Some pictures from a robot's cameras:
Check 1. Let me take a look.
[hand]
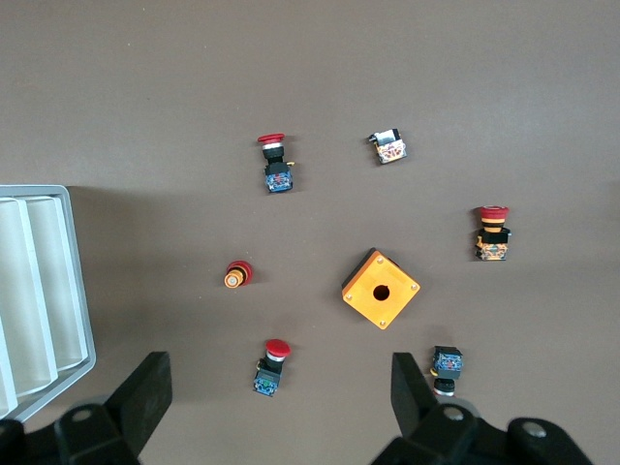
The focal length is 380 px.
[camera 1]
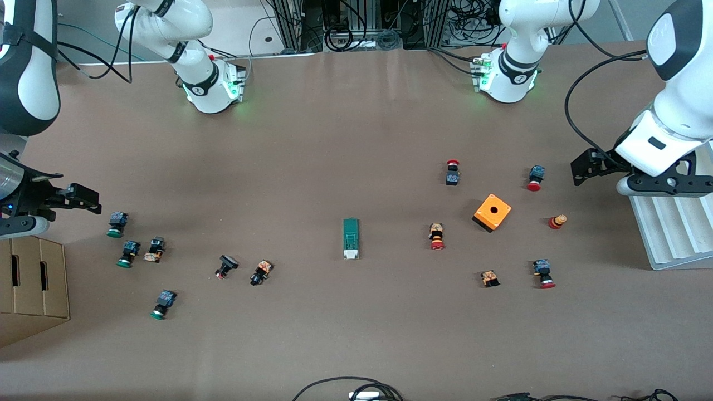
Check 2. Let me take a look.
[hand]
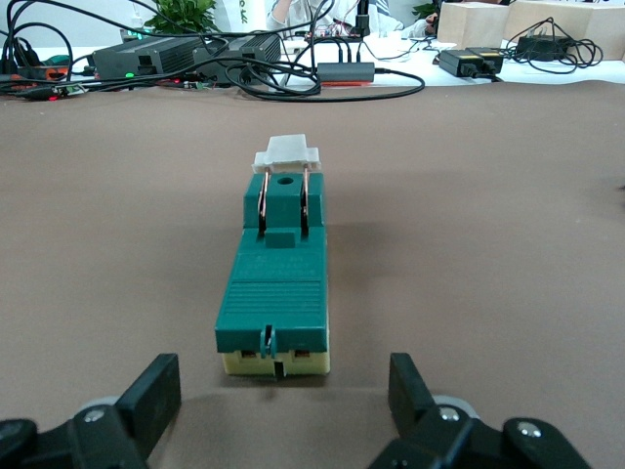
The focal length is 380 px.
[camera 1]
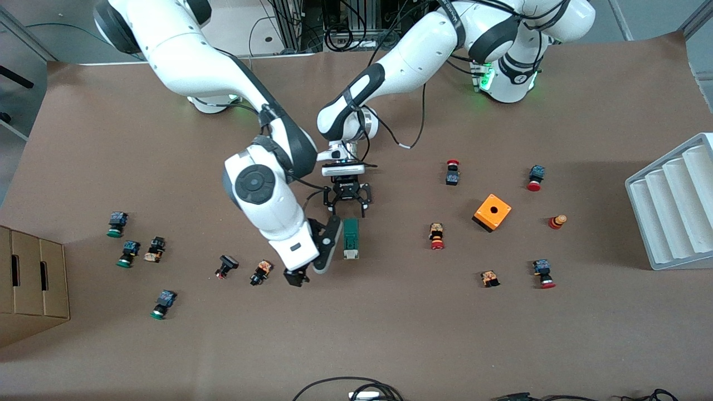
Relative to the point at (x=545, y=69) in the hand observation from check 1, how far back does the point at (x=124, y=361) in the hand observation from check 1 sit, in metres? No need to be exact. 0.09
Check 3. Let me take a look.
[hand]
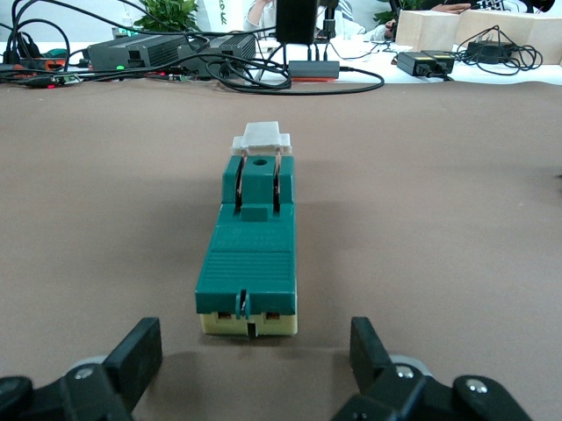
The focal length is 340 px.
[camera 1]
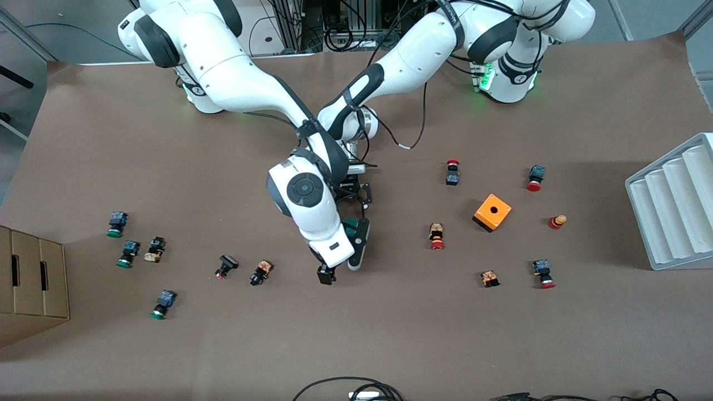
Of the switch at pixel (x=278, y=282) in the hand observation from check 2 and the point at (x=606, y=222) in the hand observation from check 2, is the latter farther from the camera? yes
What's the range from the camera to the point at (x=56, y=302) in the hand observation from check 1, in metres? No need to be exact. 0.52
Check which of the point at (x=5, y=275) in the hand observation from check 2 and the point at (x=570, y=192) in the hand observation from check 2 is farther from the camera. point at (x=570, y=192) in the hand observation from check 2
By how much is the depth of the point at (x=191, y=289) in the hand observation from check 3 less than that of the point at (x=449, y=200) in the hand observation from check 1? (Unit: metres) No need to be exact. 0.35
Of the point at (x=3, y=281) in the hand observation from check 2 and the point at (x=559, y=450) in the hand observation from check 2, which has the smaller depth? point at (x=559, y=450) in the hand observation from check 2
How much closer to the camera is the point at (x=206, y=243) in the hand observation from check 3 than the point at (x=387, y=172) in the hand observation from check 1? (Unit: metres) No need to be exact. 0.32
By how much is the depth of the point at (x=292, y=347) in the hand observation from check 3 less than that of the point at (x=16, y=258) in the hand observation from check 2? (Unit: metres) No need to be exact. 0.08
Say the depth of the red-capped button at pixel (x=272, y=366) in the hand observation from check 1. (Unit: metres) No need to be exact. 0.55
